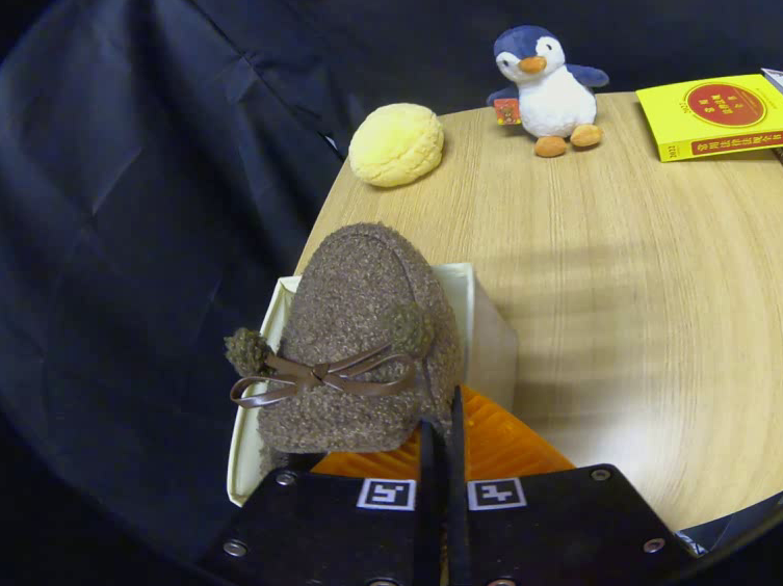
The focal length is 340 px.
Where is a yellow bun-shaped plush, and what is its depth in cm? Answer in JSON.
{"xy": [395, 148], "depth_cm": 48.5}
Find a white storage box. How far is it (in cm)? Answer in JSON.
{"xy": [488, 366], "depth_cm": 22.2}
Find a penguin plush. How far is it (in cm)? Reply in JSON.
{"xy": [557, 104], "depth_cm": 42.5}
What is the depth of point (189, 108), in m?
0.617
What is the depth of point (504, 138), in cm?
54.8
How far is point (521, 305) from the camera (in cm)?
37.1
